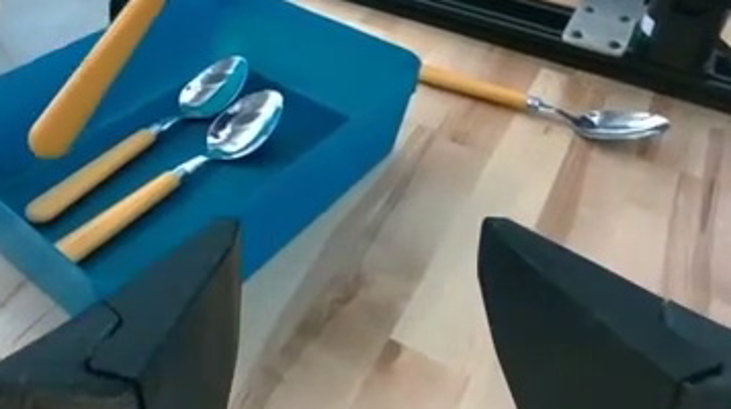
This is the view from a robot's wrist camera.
Prompt: Does a rightward nudge carry the gold handle near (62, 121) away from the centre or toward the centre of the image?
Response: Toward the centre

Prompt: With sorted(objs, key=lambda o: o.x), would the gold handle near (62, 121) appear after or before a detection at the image's centre column?
Response: Before

